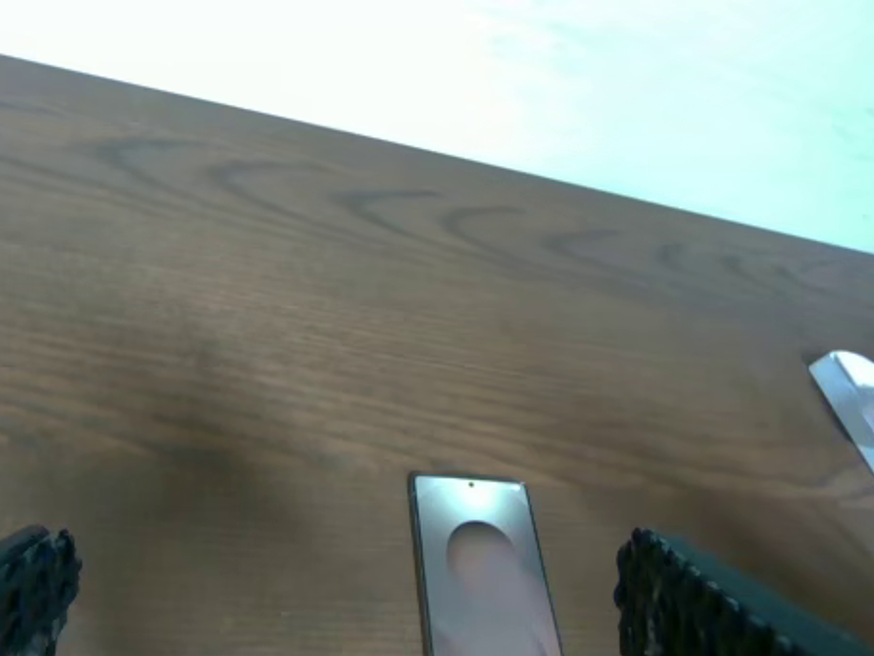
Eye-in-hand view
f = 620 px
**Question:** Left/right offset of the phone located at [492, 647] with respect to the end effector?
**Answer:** 7.7 centimeters to the right.

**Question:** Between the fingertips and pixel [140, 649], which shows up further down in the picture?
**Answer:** Pixel [140, 649].

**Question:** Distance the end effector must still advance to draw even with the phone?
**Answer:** 15.2 centimeters.

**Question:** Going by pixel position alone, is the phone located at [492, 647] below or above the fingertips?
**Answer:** Below.

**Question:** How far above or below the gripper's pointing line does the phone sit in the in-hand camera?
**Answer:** 21.4 centimeters down.

